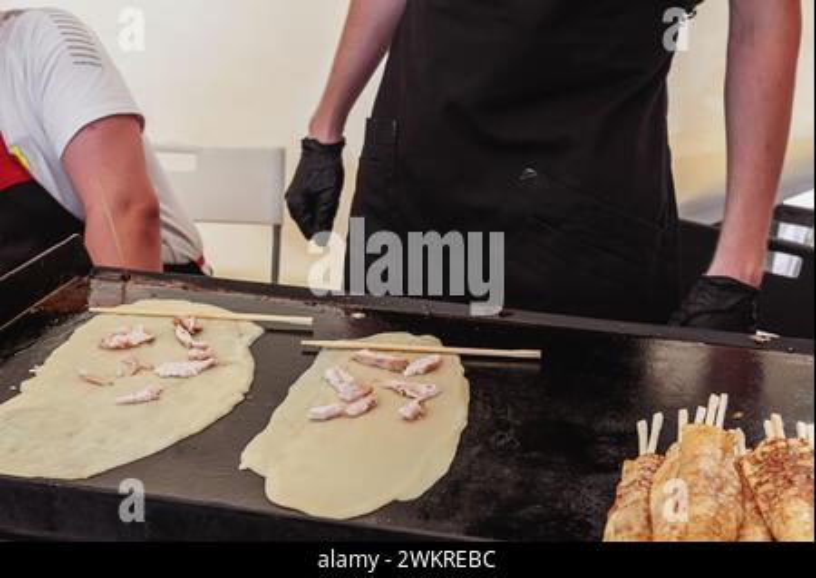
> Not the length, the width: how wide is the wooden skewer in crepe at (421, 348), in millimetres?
6 mm.
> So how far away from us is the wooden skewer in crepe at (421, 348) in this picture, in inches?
61.6 in.
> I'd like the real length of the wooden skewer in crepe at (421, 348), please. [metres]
0.242 m.
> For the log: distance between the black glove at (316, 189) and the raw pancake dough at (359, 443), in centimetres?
63.3 cm.
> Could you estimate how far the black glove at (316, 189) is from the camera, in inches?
78.0 in.
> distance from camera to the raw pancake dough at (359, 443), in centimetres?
141.2 cm.
